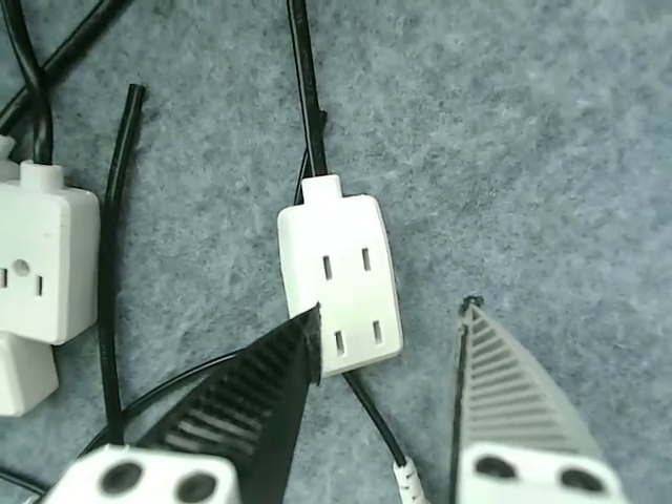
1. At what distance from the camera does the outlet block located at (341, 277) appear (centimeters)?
13.5
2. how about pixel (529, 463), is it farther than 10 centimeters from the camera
No
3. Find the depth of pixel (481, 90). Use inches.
5.6
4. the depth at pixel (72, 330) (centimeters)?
15.6
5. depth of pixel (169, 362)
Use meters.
0.171
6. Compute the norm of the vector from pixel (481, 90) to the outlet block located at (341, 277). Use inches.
2.7
